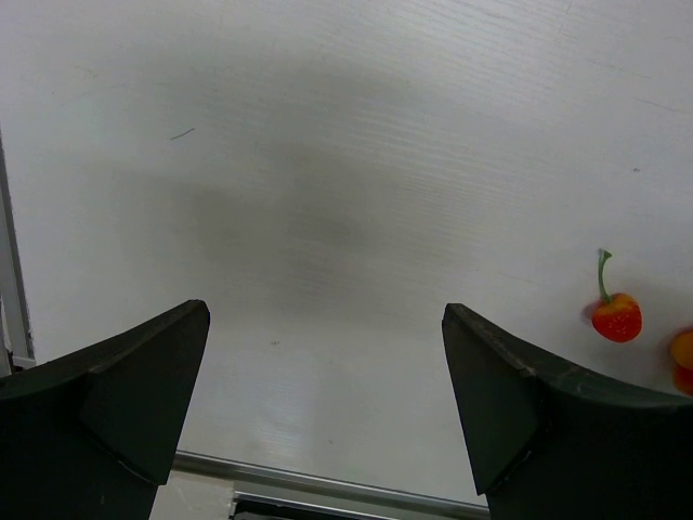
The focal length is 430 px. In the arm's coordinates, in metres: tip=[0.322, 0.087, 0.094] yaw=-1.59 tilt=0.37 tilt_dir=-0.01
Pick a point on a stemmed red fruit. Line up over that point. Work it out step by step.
Stemmed red fruit: pixel (616, 316)
Going straight down, the gripper lands at: (329, 215)
Offset right in the image ≈ 0.161 m
Offset up in the image ≈ -0.054 m
Image right, in the arm's axes = (cos(yaw), sin(yaw)) = (cos(-1.59), sin(-1.59)) = (-0.019, -1.000)
Image up, in the arm's axes = (-sin(yaw), cos(yaw)) = (1.000, -0.019)
Move = offset right × image right + offset up × image up = 0.161 × (-0.019, -1.000) + (-0.054) × (1.000, -0.019) = (-0.057, -0.160) m
Target = tip + move = (0.322, 0.087) + (-0.057, -0.160) = (0.265, -0.073) m
Distance to move = √((-0.057)² + (-0.160)²) = 0.170 m
Lined up to begin with (within 0.02 m)? 0.170 ≥ 0.02, so no
